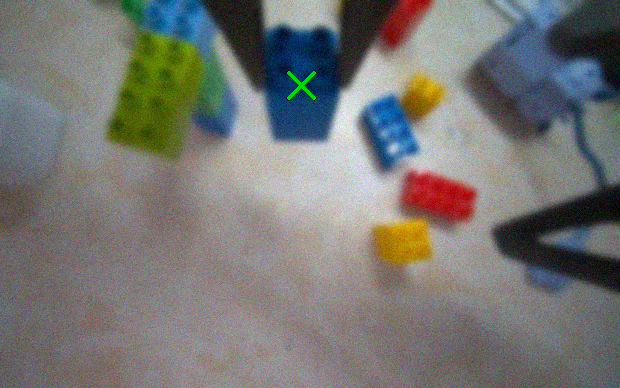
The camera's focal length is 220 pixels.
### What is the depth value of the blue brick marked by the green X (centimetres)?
9.0 centimeters

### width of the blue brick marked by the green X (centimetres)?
3.1 centimeters

